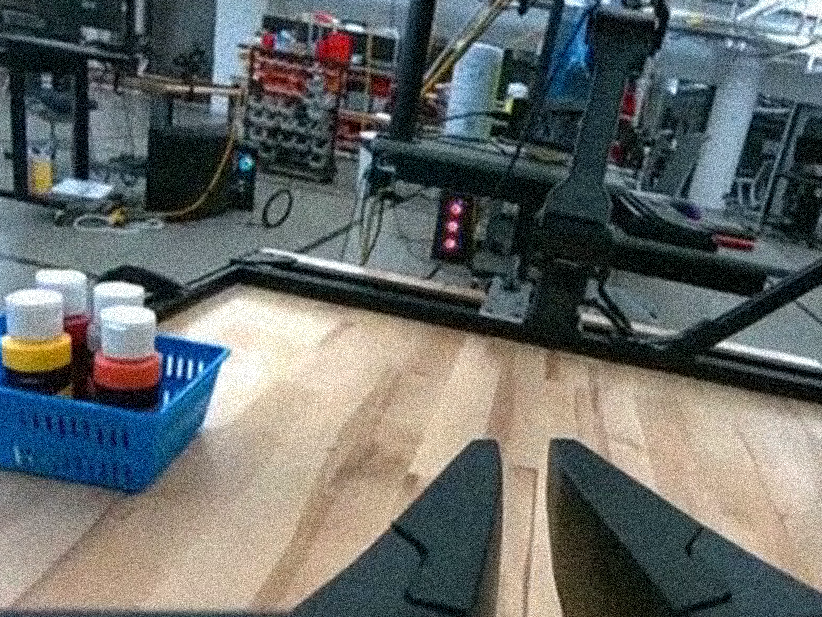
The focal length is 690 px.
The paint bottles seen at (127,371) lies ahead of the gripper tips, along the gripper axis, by 243 millimeters.
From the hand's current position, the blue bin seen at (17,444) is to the left.
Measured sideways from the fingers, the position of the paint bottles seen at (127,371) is 192 millimeters to the left.
